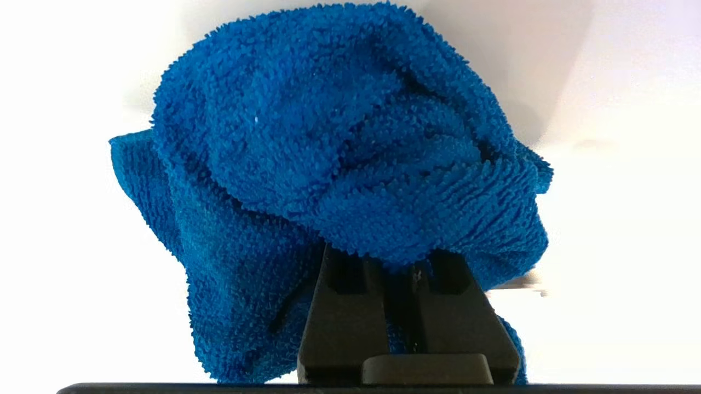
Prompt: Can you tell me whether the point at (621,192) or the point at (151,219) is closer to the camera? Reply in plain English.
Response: Closer: the point at (151,219)

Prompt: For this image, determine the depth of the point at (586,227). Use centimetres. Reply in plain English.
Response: About 16.3 cm from the camera.

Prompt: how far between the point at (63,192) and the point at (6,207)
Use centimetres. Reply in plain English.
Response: About 2.6 cm, straight-line.

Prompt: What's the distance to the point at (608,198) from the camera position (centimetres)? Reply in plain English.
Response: Somewhere near 16.1 cm.

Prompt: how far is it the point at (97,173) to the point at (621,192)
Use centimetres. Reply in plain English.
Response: ~24.8 cm

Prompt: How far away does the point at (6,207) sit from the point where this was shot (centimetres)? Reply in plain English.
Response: That's 16.7 cm.

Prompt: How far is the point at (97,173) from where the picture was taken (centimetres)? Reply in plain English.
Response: Looks like 17.2 cm.

